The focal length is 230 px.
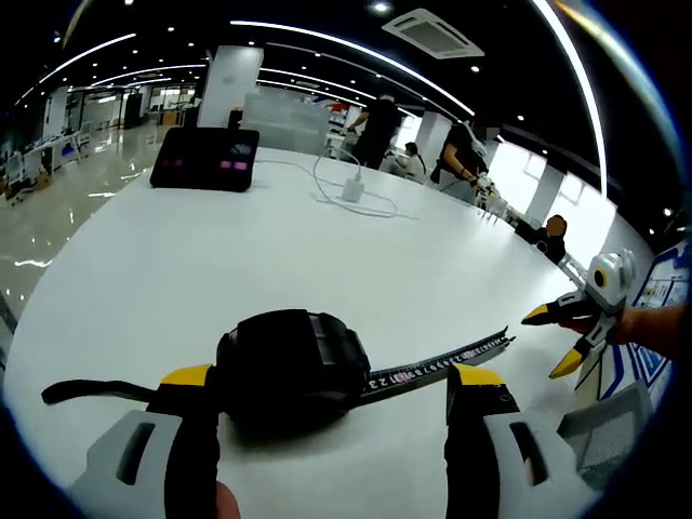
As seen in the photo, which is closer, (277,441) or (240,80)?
(277,441)

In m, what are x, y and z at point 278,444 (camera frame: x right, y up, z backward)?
(-0.041, -0.122, -0.114)

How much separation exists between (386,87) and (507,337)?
6600 mm

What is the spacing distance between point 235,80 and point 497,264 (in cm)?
523.6

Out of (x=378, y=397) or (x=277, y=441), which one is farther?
(x=378, y=397)

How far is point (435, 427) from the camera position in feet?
0.487

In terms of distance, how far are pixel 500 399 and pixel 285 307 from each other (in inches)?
7.82

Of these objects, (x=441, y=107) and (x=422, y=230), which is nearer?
(x=422, y=230)

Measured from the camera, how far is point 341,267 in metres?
0.307

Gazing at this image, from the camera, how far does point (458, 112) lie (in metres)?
4.514

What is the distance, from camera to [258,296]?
8.77 inches

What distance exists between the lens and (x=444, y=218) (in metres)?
0.741

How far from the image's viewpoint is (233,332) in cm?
10.5

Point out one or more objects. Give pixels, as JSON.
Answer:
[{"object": "glossy floor", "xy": [66, 204]}]

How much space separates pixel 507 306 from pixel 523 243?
1.127 meters

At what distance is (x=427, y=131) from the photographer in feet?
17.448

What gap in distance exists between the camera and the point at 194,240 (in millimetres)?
259

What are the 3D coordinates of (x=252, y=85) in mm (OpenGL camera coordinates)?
(-1816, 3671, -3425)
